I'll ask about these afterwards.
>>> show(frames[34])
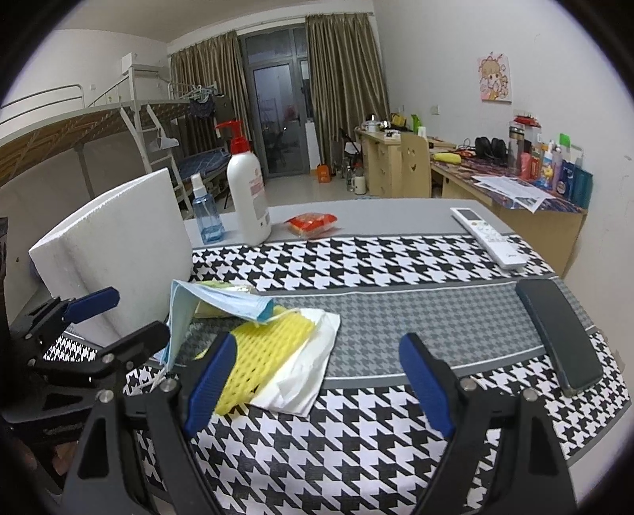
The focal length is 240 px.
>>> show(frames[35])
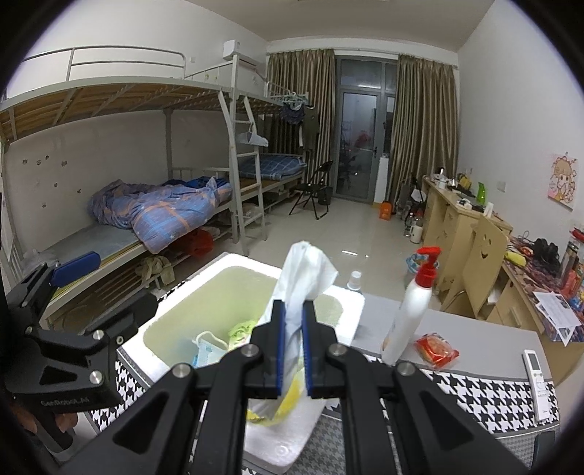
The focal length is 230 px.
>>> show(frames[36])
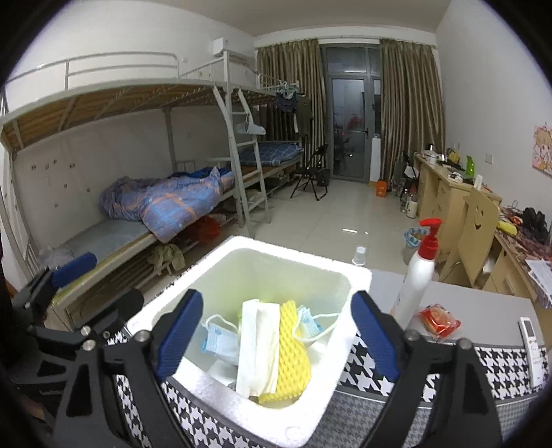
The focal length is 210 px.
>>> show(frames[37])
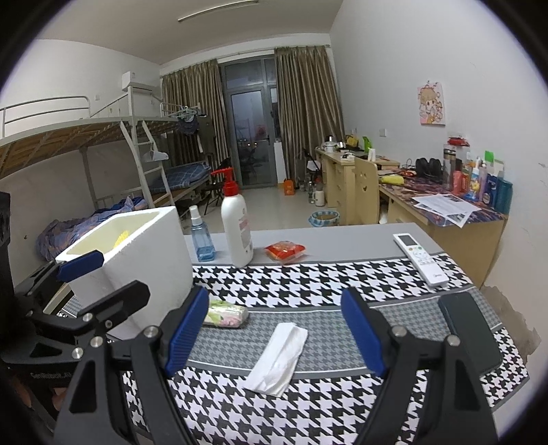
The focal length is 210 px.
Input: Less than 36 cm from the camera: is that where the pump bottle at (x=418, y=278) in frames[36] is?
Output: yes
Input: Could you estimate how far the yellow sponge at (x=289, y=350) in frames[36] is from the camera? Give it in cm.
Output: Around 18.5 cm.
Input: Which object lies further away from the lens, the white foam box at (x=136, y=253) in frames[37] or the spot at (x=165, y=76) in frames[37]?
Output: The spot at (x=165, y=76) in frames[37] is the farther one.
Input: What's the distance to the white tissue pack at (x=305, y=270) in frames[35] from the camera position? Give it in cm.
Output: Looks like 12.9 cm.
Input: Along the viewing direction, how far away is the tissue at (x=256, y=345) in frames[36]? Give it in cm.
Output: Depth: 19.0 cm.
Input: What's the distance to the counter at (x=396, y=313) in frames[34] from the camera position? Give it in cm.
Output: Its depth is about 23.6 cm.
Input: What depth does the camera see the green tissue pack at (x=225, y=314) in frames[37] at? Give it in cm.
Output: The camera is 28.3 cm from the green tissue pack at (x=225, y=314) in frames[37].
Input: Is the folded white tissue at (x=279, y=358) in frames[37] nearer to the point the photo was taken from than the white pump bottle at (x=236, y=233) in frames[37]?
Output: yes
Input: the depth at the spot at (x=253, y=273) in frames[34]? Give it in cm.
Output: About 32.1 cm.
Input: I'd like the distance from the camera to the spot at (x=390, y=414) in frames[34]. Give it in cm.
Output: 15.3 cm.
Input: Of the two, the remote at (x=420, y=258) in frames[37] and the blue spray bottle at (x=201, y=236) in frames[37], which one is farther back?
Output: The blue spray bottle is further.
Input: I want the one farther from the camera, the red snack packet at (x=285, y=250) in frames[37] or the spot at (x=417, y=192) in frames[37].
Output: The more distant is the spot at (x=417, y=192) in frames[37].
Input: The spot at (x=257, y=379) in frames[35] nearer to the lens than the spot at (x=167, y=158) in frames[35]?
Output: yes
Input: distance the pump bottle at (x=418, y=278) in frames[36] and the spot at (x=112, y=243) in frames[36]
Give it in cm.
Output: About 160.5 cm apart.
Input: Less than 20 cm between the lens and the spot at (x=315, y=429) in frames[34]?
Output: yes
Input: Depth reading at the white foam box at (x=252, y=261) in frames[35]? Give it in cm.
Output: It's about 26.6 cm away.
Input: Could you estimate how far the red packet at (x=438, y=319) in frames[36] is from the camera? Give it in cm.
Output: Maybe 26.5 cm.
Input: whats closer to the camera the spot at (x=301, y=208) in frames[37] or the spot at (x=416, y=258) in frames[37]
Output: The spot at (x=416, y=258) in frames[37], by the look of it.
